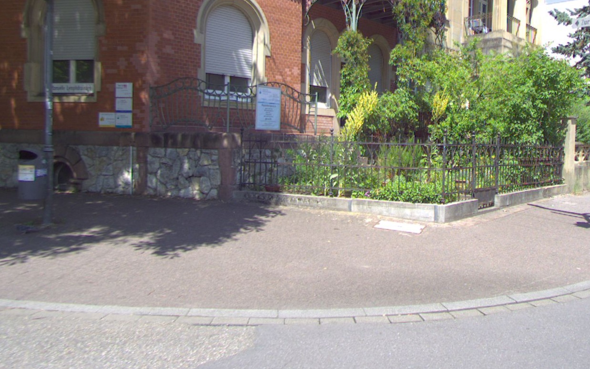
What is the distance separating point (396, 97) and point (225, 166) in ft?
18.1

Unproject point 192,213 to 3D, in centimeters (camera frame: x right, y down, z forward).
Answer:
(-176, 47, 851)

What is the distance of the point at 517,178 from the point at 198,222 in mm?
7424

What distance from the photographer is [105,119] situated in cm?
1066

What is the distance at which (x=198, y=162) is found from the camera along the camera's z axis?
9825mm

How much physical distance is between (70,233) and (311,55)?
346 inches

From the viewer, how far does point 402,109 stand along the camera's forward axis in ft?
40.4

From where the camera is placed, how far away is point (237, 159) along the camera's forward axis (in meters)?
9.69

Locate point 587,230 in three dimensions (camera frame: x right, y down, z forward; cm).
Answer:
(492, 76, 758)

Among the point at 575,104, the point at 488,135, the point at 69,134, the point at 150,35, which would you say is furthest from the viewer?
the point at 575,104

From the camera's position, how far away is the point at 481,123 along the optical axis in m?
12.5

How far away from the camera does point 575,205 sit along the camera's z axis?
10.2m

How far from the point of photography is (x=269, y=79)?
40.6 feet

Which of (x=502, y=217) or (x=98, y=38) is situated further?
(x=98, y=38)

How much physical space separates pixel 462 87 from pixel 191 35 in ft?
26.1

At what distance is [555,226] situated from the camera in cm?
776

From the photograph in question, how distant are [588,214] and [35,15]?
12.7 m

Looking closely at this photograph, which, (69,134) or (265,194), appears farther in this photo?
(69,134)

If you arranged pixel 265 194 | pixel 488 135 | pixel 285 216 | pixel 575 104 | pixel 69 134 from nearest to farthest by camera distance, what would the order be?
1. pixel 285 216
2. pixel 265 194
3. pixel 69 134
4. pixel 488 135
5. pixel 575 104

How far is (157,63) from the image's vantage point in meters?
10.4

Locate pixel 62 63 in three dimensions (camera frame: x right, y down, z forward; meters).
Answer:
(-5.37, -2.74, 11.45)

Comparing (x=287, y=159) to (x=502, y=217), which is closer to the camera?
(x=502, y=217)

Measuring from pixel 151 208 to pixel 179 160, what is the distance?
1268 mm
